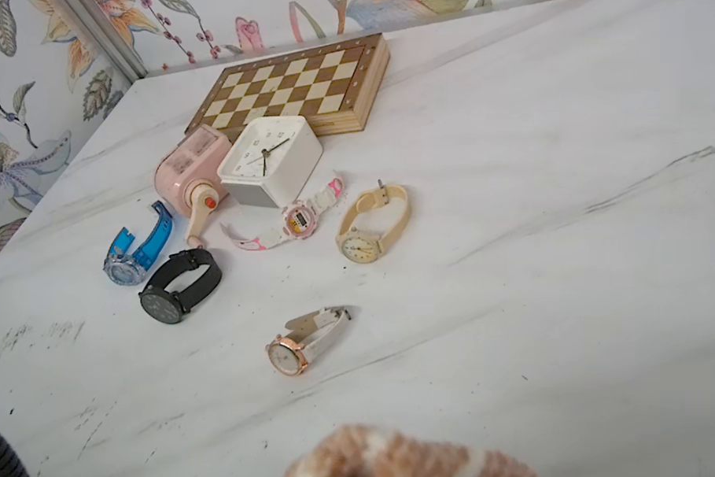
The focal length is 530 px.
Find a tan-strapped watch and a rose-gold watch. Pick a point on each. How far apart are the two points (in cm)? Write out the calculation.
Tan-strapped watch: at (360, 244), depth ≈ 43.0 cm
Rose-gold watch: at (292, 349), depth ≈ 38.7 cm
Gap across the image ≈ 8.6 cm
Depth gap = 43.0 - 38.7 = 4.3 cm
Straight-line distance = √(gap across the image² + depth gap²) = √(8.6² + 4.3²) = 9.6 cm
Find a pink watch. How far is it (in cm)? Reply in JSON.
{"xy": [297, 224], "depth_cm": 48.2}
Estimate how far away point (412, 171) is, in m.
0.479
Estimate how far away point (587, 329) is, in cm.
32.7
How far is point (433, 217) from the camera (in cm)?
43.4
